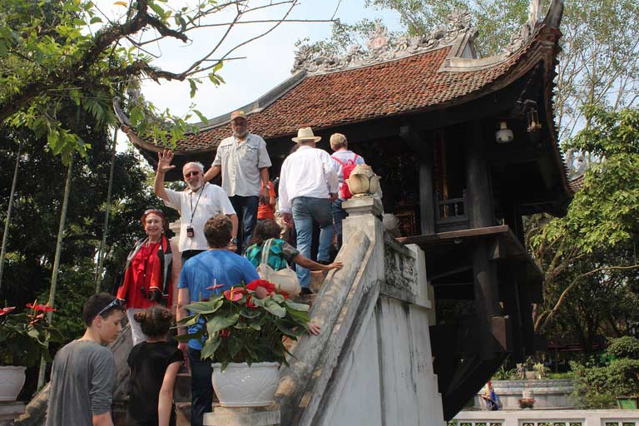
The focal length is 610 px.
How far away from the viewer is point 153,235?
5224 mm

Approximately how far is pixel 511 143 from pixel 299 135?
4.13 metres

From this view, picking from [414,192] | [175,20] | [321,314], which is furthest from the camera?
[414,192]

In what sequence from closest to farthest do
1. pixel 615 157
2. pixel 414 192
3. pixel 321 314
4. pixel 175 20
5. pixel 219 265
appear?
1. pixel 219 265
2. pixel 321 314
3. pixel 175 20
4. pixel 414 192
5. pixel 615 157

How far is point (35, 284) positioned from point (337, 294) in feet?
49.4

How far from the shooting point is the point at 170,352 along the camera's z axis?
12.1 ft

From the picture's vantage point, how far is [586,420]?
39.4ft

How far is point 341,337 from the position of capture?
14.7ft

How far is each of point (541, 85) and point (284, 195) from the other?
12.0 feet

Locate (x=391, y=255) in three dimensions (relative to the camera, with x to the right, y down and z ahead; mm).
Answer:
(729, 434, 6158)

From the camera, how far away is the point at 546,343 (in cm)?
1248

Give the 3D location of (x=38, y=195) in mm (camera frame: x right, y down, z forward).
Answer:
(-7722, -492, 16746)

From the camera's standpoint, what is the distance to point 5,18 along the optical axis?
5.57 metres

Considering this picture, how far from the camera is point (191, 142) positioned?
10318 millimetres

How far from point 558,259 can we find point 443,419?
593 inches

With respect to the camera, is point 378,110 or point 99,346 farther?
point 378,110

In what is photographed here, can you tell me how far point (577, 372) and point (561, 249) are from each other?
215 inches

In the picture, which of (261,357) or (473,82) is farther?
(473,82)

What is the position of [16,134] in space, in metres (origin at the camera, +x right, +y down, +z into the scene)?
(-8.38, -2.17, 16.83)

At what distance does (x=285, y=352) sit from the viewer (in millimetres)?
3348

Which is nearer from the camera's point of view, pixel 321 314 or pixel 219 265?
pixel 219 265

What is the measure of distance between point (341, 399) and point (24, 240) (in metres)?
15.4

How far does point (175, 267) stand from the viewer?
17.5 ft
